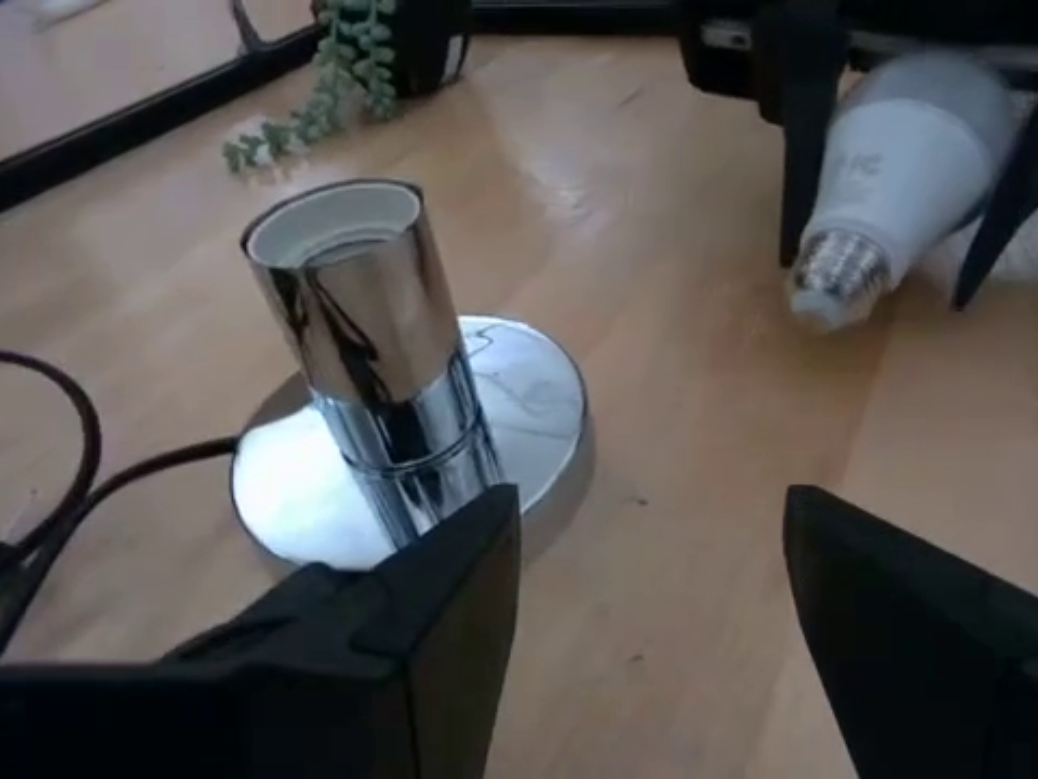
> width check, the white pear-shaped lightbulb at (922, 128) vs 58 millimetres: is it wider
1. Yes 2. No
2
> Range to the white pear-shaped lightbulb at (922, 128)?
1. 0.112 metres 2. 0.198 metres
2
